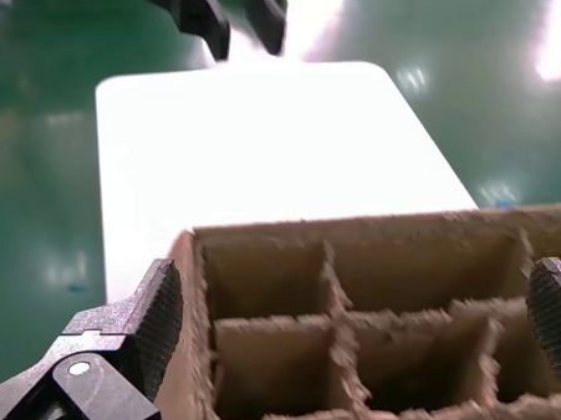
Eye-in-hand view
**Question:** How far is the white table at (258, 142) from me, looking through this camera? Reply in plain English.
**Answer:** Seen from the camera, the white table at (258, 142) lies at a depth of 3 ft.

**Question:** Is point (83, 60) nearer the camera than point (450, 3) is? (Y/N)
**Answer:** Y

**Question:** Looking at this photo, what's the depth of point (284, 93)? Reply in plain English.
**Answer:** The z-distance from the camera to point (284, 93) is 3 ft.

